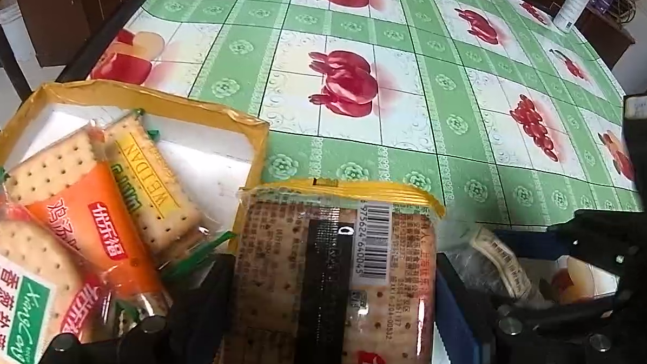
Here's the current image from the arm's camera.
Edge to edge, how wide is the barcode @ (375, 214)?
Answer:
Around 1.1cm, I'd say.
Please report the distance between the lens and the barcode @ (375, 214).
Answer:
I'd estimate 10.9cm.
